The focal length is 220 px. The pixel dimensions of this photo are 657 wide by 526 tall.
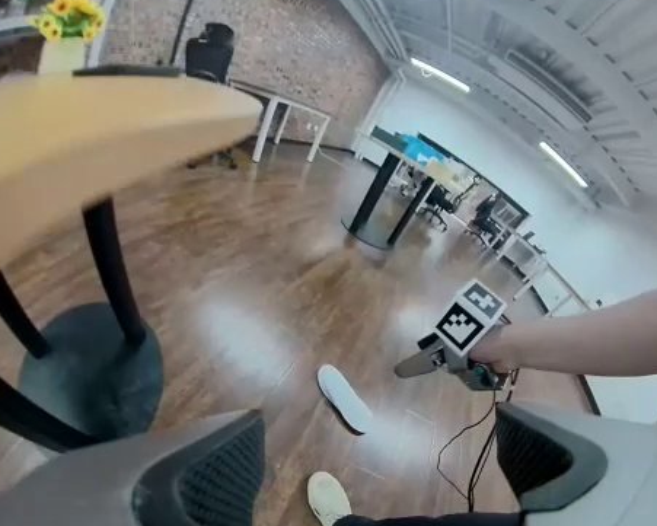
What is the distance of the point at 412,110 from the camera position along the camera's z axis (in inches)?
210.43

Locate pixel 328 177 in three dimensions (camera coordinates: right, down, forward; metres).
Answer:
(-0.025, -1.247, 3.204)

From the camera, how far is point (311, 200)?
7.270 feet

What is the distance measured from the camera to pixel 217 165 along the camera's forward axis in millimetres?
2072

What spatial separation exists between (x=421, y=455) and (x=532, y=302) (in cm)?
493.6

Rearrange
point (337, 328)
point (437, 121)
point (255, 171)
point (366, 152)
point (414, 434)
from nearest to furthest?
point (414, 434)
point (337, 328)
point (255, 171)
point (437, 121)
point (366, 152)

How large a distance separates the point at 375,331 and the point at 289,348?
1.607 ft

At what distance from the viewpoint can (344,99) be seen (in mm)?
4480

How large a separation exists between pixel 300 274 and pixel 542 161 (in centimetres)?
687.4

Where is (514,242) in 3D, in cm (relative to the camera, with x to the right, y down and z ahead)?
(544.0, -83.8, 516.0)

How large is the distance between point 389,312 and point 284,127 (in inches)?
147.02

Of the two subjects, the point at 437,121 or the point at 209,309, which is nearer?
the point at 209,309

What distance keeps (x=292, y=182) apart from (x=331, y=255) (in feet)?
4.08

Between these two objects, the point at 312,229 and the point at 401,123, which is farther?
the point at 401,123

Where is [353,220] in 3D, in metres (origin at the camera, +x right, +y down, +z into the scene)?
(0.218, -0.390, 2.024)

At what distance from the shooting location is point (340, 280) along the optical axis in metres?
1.37

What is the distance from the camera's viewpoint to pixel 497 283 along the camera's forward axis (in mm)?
3093

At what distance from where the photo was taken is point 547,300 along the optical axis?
141.03 inches

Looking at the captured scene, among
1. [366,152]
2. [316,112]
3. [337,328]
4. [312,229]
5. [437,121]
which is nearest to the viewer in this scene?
[337,328]

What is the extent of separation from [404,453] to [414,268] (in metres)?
1.62

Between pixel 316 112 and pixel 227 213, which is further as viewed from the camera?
pixel 316 112

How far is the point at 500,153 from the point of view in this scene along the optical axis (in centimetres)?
470.0

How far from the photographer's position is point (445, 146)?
5404mm
